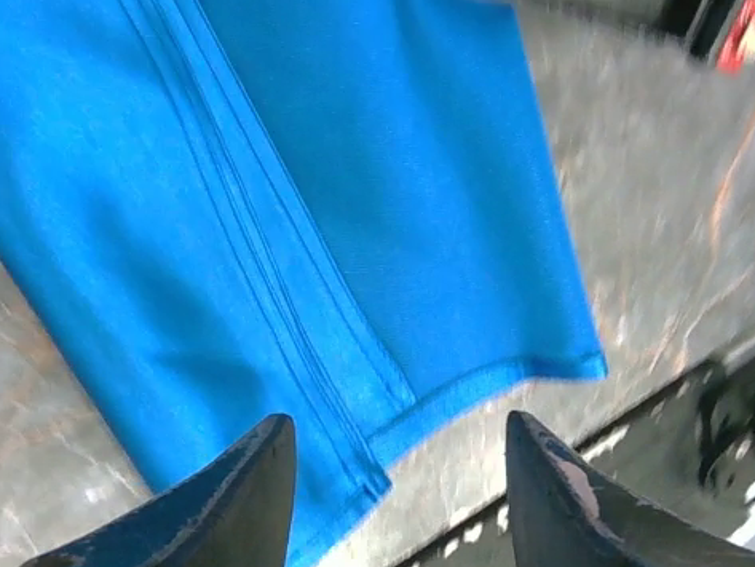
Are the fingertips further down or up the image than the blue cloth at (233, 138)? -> In the image, the fingertips appear further down.
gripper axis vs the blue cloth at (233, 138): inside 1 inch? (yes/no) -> no
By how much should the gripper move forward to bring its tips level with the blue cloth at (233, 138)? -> The remaining forward travel before the fingers are even with the blue cloth at (233, 138) is 95 millimeters.
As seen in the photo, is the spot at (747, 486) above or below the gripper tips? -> In the photo, the spot at (747, 486) is below the gripper tips.
